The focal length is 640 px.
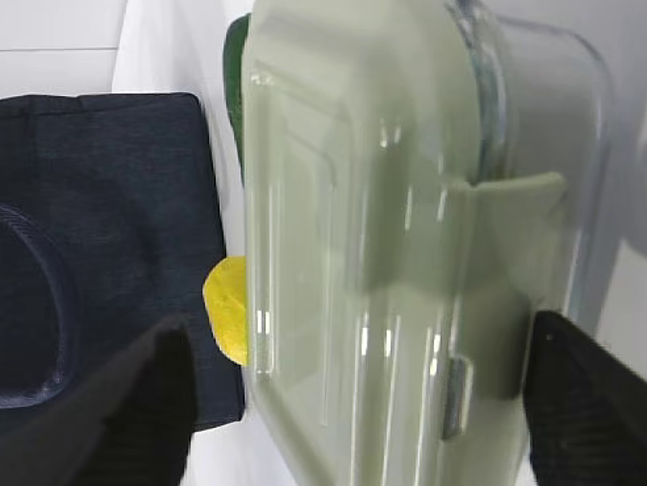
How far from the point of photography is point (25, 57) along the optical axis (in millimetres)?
822

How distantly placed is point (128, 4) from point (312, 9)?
2.172 feet

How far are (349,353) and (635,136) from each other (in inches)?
2.95

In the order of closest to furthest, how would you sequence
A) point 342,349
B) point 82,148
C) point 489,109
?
1. point 489,109
2. point 342,349
3. point 82,148

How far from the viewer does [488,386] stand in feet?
0.398

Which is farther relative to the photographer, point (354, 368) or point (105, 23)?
point (105, 23)

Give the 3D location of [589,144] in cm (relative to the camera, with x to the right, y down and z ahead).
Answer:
(5.6, -2.1, 13.3)

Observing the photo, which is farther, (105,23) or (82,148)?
(105,23)

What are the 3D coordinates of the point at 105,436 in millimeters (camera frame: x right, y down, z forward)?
(-27, 24, 85)

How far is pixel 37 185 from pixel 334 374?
0.356m

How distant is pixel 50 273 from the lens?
1.247ft

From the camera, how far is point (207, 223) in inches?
18.02

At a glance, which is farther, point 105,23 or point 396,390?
point 105,23

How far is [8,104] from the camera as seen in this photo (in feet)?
1.436

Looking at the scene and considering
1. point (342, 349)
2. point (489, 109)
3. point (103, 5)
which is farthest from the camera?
point (103, 5)

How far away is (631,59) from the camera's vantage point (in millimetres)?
129

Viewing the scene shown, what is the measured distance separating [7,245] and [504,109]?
0.386m

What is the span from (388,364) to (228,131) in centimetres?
32.0

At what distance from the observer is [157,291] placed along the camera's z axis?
449mm

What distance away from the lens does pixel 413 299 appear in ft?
0.377

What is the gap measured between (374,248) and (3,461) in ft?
0.215

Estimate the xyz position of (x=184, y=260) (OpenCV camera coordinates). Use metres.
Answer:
(-0.095, 0.012, 0.453)

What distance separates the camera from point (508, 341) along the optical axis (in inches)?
4.70
